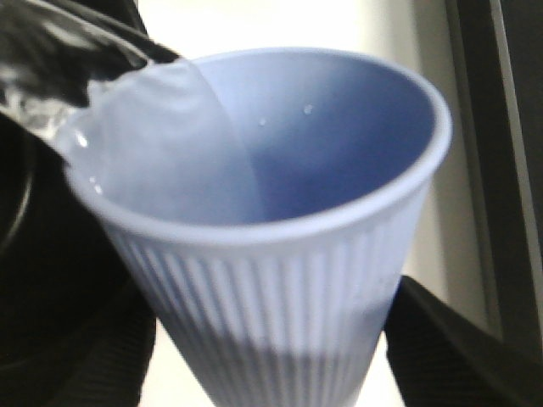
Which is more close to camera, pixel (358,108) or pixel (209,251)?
pixel (209,251)
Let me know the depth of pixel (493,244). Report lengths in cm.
29.3cm
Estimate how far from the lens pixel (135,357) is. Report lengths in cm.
9.9cm
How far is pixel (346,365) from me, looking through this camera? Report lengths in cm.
9.8cm
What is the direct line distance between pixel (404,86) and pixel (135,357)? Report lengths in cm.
9.3cm
